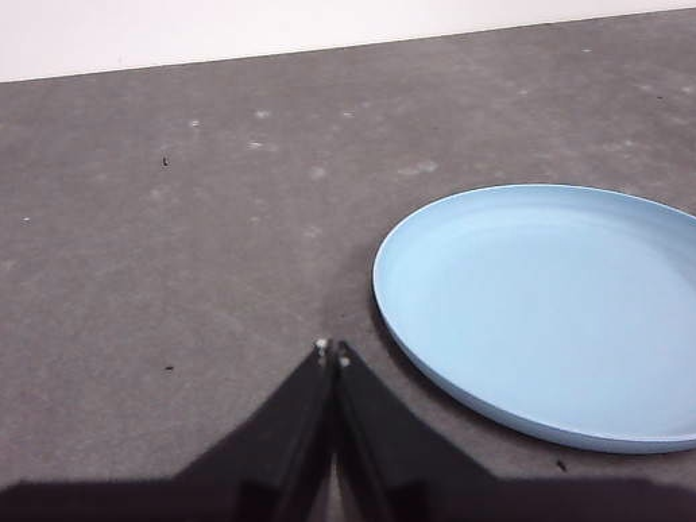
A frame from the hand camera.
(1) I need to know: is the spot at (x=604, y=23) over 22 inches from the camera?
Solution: Yep.
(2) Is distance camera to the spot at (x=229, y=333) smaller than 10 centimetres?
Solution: Nope.
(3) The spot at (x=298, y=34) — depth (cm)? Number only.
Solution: 74.7
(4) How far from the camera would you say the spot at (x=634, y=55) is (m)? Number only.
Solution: 0.700
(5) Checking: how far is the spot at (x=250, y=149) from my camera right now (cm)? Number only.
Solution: 51.6
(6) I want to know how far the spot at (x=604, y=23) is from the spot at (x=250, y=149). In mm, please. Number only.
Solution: 572
